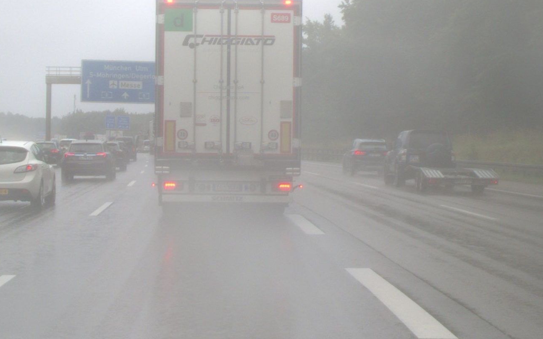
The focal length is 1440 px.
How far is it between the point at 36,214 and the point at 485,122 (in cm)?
1492

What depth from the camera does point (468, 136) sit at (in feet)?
131

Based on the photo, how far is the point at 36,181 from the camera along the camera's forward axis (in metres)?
29.6

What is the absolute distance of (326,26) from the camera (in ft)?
83.0

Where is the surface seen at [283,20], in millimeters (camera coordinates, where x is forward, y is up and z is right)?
(25287, 2606, 210)

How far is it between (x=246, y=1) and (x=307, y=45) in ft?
4.35

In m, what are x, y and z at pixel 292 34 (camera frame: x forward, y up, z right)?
(25.29, 2.37, 0.36)

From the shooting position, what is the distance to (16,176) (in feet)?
96.8

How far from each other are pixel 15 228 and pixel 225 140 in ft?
20.7

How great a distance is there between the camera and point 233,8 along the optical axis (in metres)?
25.1

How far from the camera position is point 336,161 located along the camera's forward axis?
25.3m

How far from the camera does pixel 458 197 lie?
39.8 meters

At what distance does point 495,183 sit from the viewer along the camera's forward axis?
131 feet

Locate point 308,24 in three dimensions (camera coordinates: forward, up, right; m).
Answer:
(25.22, 2.52, 0.66)

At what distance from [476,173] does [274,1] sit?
16.2 m

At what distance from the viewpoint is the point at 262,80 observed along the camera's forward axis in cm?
2531

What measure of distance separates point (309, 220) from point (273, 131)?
1.68m
